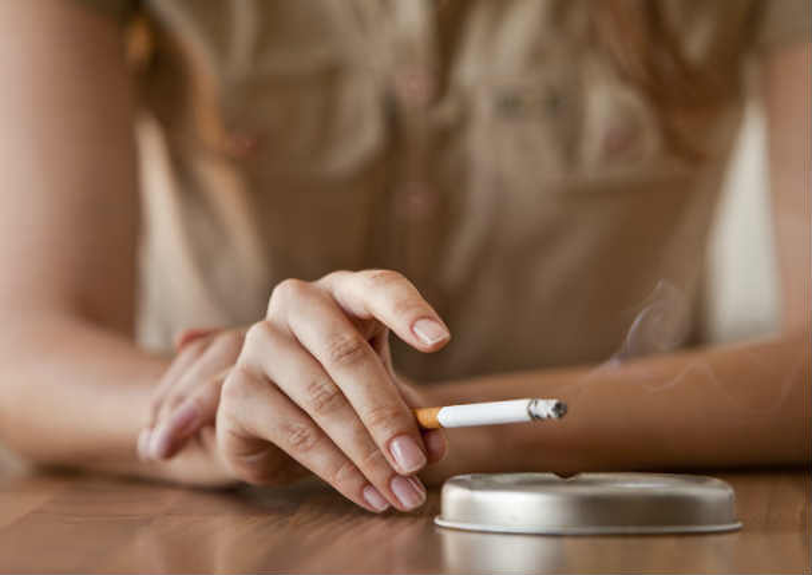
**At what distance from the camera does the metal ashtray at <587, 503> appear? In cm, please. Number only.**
60.0

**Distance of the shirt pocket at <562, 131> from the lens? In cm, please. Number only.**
117.4

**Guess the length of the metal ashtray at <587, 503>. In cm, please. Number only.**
10.4

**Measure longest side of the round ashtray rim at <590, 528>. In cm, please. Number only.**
11.0

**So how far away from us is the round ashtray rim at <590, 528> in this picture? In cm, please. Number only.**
59.9

